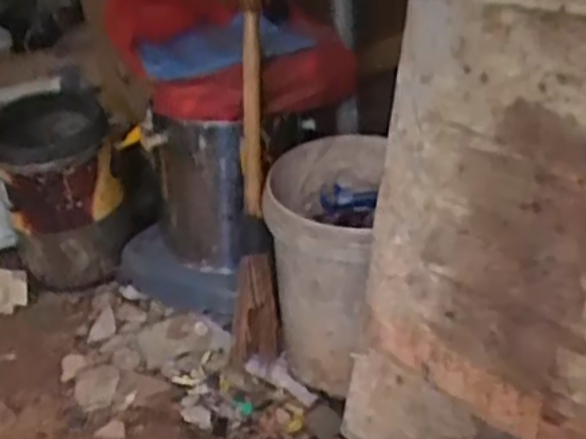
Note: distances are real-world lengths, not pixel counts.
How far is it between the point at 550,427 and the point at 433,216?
29.7cm

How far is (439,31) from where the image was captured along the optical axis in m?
1.059

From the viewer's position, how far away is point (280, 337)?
56.41 inches

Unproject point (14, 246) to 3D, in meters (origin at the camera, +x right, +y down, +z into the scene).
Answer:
(-0.645, 0.064, 1.818)

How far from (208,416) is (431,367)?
0.492 m

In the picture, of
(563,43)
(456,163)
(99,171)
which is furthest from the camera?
(99,171)

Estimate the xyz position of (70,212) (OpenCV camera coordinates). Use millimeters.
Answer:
(-466, -15, 1649)

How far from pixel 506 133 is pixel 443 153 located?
10.0cm

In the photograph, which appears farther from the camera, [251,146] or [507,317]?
[251,146]

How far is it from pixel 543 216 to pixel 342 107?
83.5 cm

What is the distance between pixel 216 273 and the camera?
5.105 feet

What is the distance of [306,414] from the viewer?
1.333 meters

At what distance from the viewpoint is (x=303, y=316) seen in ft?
4.455

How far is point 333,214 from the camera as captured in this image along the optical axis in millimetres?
1444

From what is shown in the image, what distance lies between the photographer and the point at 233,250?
5.278 feet

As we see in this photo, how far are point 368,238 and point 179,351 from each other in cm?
51.5

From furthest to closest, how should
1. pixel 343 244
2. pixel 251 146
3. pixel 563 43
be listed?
1. pixel 251 146
2. pixel 343 244
3. pixel 563 43

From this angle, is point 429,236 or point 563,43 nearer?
point 563,43

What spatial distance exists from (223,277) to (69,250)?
0.367m

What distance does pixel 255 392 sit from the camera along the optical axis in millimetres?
1418

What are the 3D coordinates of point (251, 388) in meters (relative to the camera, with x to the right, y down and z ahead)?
(-0.075, 0.305, 1.419)

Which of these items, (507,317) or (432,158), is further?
(432,158)

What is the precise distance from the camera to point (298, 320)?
137.2 centimetres
